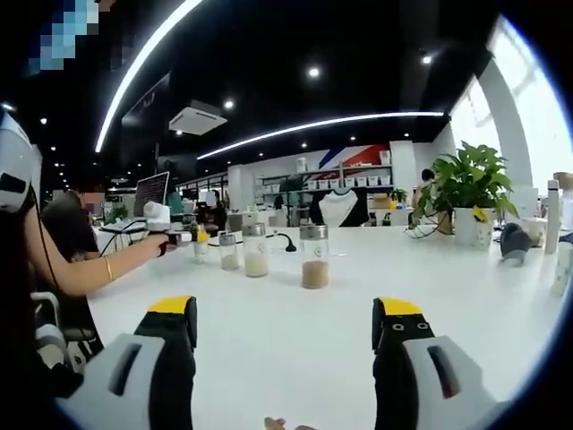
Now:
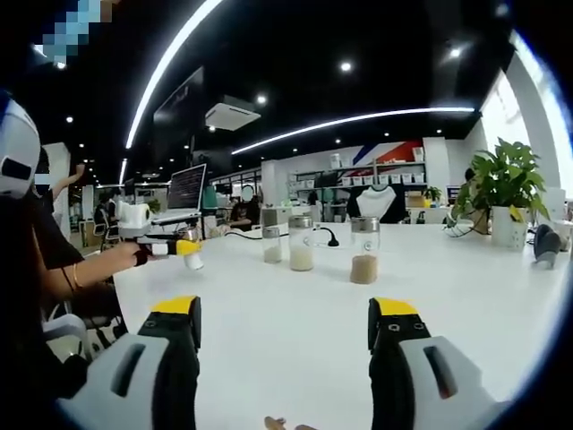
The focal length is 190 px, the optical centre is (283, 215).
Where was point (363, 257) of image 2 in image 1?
[313, 263]
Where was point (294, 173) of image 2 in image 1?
[260, 177]
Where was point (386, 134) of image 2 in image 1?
[352, 138]
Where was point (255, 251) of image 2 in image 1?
[214, 258]
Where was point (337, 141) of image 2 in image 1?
[304, 145]
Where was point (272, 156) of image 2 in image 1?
[238, 161]
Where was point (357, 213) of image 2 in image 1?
[319, 217]
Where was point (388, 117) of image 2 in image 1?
[355, 122]
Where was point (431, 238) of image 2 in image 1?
[393, 240]
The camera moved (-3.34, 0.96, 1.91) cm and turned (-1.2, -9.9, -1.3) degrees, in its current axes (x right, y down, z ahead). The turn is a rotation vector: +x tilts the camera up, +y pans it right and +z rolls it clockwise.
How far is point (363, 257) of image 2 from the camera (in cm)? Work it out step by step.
Same point in image 1: (313, 263)
Lens distortion: too large to triangulate
Depth by eye ≈ 31.2 cm
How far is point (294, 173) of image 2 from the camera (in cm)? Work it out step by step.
Same point in image 1: (260, 177)
Lens distortion: small
With the camera's turn undone = (260, 177) rotated by (1.2, 9.9, 1.3) degrees = (294, 173)
Parallax in x = 294 − 294 = 0 px, too small to triangulate
Depth by eye ≈ 577.8 cm
